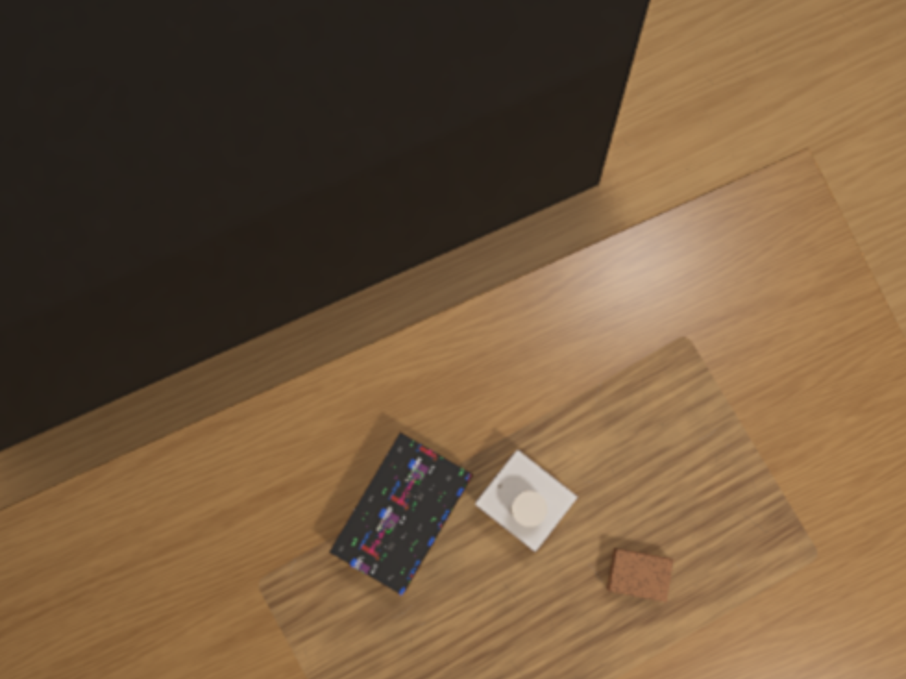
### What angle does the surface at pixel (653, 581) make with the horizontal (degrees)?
0 deg

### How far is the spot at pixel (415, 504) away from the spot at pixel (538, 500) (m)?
0.116 meters

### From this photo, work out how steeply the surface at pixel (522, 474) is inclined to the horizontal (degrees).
0 deg

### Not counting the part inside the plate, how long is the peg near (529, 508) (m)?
0.024 meters

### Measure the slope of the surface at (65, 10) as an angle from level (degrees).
90 deg

